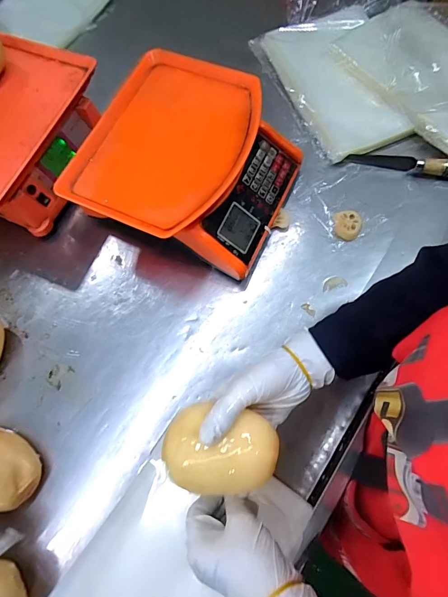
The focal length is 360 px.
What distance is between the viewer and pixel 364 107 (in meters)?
0.613

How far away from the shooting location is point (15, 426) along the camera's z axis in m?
0.518

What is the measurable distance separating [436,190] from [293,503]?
20.68 inches

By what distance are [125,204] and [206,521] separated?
0.389m

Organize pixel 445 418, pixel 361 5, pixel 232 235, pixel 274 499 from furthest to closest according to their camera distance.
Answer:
pixel 361 5 → pixel 232 235 → pixel 274 499 → pixel 445 418

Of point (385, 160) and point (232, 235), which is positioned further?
point (385, 160)

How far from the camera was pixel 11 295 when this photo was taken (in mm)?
578

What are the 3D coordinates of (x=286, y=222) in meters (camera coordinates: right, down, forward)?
(0.101, -0.123, 0.578)

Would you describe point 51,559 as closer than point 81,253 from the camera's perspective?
Yes

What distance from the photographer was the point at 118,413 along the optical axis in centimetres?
50.9

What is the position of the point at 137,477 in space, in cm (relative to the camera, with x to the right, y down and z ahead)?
(-11.4, 23.7, 47.4)

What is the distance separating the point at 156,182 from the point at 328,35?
445mm

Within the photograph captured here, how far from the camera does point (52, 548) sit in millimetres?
456

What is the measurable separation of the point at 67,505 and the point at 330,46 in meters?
0.843

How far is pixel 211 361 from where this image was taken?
0.522m

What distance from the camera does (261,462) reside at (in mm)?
327

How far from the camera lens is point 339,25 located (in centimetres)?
66.1

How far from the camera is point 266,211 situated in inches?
21.66

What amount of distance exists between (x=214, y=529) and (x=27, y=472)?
28.1 centimetres

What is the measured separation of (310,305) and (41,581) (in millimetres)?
503

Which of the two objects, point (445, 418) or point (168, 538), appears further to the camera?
point (168, 538)

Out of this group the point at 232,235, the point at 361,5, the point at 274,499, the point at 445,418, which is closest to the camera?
the point at 445,418

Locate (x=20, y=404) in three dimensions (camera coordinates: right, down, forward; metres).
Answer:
(-0.300, 0.157, 0.527)
